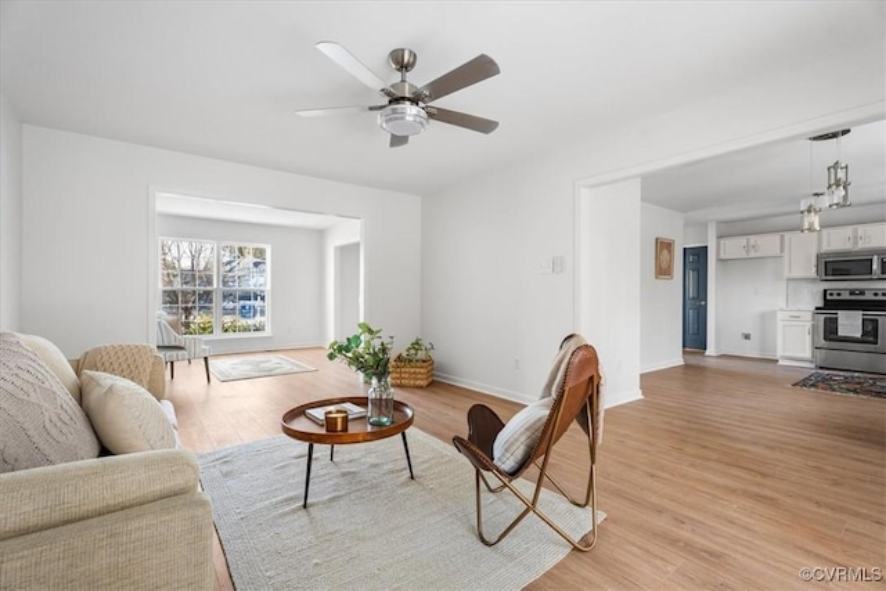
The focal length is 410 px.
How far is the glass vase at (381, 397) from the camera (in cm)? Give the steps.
Endpoints: (380, 376), (380, 426)
True span ~ 27.9 cm
Span in pixels = 426 - 376 = 50 px
Depth = focal length * true span / span in pixels = 410 * 27.9 / 50 = 228.8 cm
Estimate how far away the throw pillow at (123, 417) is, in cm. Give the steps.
Endpoints: (81, 373), (178, 447)
True span ~ 39.4 cm
Span in pixels = sqrt((178 - 81)**2 + (447 - 373)**2) = 122 px
Depth = focal length * true span / span in pixels = 410 * 39.4 / 122 = 132.4 cm
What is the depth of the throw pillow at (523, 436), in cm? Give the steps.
Endpoints: (552, 397), (500, 470)
True span ~ 38.3 cm
Span in pixels = sqrt((552 - 500)**2 + (470 - 397)**2) = 90 px
Depth = focal length * true span / span in pixels = 410 * 38.3 / 90 = 174.5 cm
